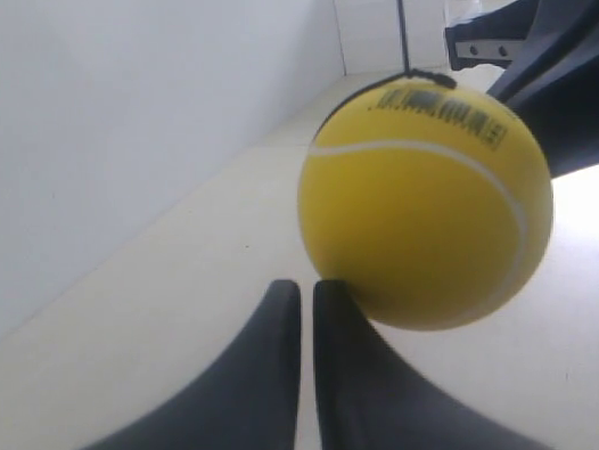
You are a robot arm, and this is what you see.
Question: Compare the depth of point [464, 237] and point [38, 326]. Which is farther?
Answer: Point [38, 326]

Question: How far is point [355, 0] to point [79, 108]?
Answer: 721 millimeters

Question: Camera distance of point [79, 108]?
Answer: 603 millimeters

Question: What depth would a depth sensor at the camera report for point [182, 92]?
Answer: 749 millimeters

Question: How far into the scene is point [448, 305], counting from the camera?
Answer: 119 millimeters

